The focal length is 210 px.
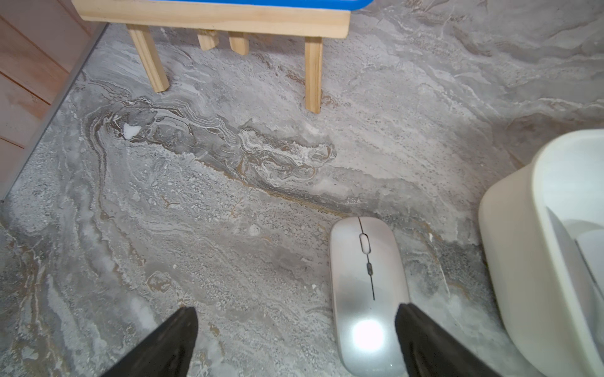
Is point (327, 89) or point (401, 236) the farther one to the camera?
point (327, 89)

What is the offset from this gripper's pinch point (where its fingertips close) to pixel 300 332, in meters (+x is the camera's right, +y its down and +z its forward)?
(0.003, 0.054, 0.073)

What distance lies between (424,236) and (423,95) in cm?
14.3

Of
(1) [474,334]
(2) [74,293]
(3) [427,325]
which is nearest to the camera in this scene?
(3) [427,325]

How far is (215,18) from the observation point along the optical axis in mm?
161

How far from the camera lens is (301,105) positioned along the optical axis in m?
0.23

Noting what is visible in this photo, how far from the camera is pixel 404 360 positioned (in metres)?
0.09

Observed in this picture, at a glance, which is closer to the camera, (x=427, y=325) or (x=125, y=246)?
(x=427, y=325)

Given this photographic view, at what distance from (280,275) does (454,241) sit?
15.3 centimetres

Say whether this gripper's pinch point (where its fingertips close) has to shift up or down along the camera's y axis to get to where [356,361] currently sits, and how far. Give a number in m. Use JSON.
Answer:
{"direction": "down", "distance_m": 0.058}

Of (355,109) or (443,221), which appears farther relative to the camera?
(355,109)

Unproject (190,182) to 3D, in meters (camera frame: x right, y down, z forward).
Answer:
(-0.106, -0.009, 0.212)

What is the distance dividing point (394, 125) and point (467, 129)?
0.07 m

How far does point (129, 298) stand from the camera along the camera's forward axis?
182 mm

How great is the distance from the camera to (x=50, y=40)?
0.981 feet

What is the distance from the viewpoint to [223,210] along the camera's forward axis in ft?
0.66

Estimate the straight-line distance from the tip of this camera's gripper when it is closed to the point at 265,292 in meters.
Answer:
0.09

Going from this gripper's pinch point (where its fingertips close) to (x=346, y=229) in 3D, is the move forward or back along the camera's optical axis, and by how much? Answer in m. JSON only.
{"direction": "forward", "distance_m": 0.078}

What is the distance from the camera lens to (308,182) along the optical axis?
0.21m

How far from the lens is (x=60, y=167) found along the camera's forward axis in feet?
0.74

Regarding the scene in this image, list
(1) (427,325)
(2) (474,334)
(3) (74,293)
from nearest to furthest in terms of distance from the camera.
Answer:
(1) (427,325)
(2) (474,334)
(3) (74,293)

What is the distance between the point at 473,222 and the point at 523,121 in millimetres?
121

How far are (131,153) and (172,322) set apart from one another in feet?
0.69

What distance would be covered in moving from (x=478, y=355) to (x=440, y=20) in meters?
0.33

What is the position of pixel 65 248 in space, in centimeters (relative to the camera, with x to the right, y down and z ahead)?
(-21.7, 4.9, 19.8)

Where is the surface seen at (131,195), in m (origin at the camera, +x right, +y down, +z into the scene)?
(-0.165, 0.002, 0.211)

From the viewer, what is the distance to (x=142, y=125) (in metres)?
0.23
